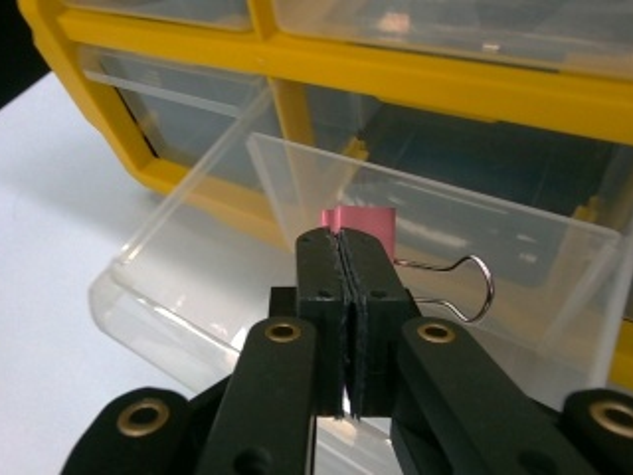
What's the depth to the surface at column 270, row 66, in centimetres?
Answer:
15.1cm.
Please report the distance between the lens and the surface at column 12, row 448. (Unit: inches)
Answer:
7.8in.
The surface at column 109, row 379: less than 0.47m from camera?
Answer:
Yes.
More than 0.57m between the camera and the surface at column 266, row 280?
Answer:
No.
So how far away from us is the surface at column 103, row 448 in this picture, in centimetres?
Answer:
5.1cm.
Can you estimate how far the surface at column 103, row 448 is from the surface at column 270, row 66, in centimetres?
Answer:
13.2cm.
